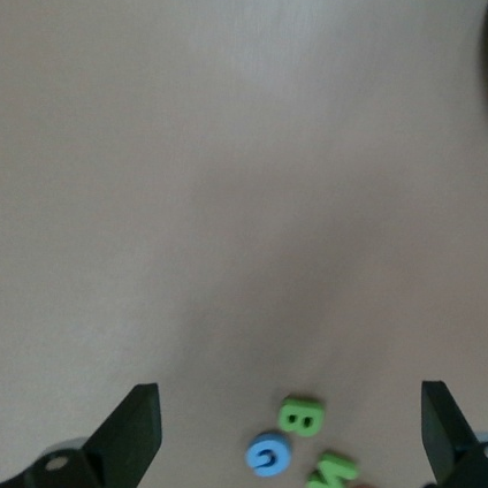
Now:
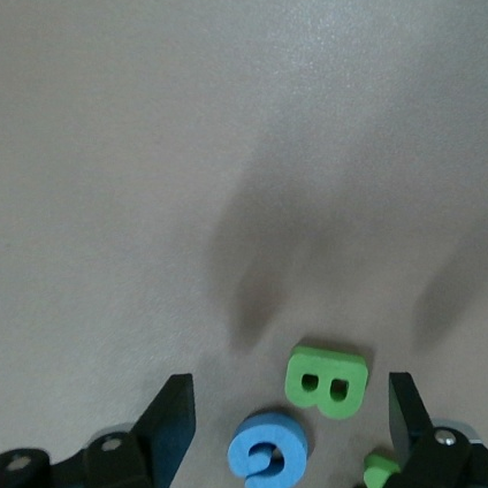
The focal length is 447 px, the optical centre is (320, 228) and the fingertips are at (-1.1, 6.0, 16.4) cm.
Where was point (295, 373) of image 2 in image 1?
[285, 414]
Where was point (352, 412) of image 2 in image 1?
[314, 433]
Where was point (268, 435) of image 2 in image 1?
[269, 446]
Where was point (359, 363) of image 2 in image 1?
[318, 407]
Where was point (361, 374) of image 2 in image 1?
[319, 413]
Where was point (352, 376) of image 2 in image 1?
[315, 415]
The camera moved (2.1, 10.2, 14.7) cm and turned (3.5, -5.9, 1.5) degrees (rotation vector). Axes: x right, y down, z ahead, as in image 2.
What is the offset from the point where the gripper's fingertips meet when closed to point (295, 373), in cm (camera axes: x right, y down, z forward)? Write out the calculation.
Same point in image 1: (285, 414)
Lens distortion: small
With the camera's turn undone = (285, 414) rotated by (-3.5, 5.9, -1.5) degrees = (336, 447)
Disparity in y = 447 - 373 = 74 px
Pixels from centre = 447 - 228 = 219 px
Depth = (focal length × move down - pixels from centre × move ahead) / disparity = (447 × 10.2 - 219 × 14.7) / 74 = (4559.4 - 3219.3) / 74 = 1340.1 / 74 = 18.1 cm
Right of the camera = (x - centre x) × depth / focal length = (295 - 320) × 18.1 / 447 = -1.0 cm
Down from the camera = (y - centre y) × depth / focal length = (373 - 228) × 18.1 / 447 = 5.9 cm
From the fingertips = (right, down, depth) - fingertips = (-1.0, 5.9, 18.1) - (-1.1, 6.0, 16.4) = (0.1, -0.1, 1.7) cm
Between the fingers? no
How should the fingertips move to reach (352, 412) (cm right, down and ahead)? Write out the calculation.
Same point in image 1: (314, 433)
Lens distortion: small
With the camera's turn undone = (314, 433) rotated by (-3.5, 5.9, -1.5) degrees = (367, 468)
Disparity in y = 468 - 412 = 56 px
Pixels from centre = 468 - 228 = 240 px
Depth = (focal length × move down - pixels from centre × move ahead) / disparity = (447 × 10.2 - 240 × 14.7) / 56 = (4559.4 - 3528) / 56 = 1031.4 / 56 = 18.4 cm
Right of the camera = (x - centre x) × depth / focal length = (352 - 320) × 18.4 / 447 = 1.3 cm
Down from the camera = (y - centre y) × depth / focal length = (412 - 228) × 18.4 / 447 = 7.6 cm
From the fingertips = (right, down, depth) - fingertips = (1.3, 7.6, 18.4) - (-1.1, 6.0, 16.4) = (2.4, 1.6, 2.0) cm
Between the fingers? no
